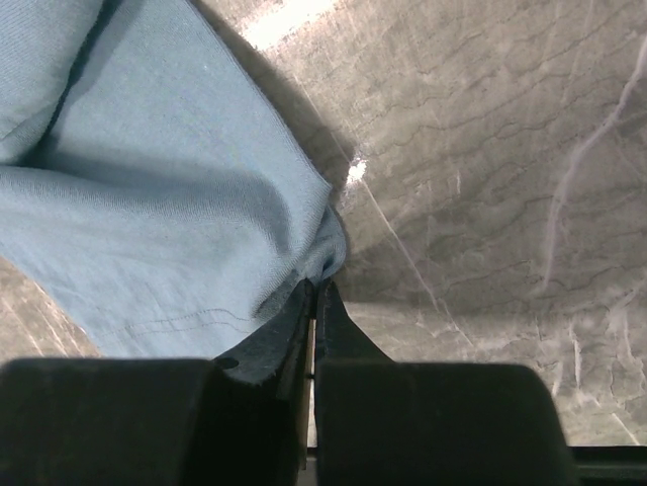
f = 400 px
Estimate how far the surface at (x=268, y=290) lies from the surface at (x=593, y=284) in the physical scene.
106 millimetres
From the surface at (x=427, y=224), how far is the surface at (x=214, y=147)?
73 millimetres
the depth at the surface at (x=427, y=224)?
123 millimetres
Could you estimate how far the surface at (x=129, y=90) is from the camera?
131 millimetres
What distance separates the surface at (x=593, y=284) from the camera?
115 millimetres
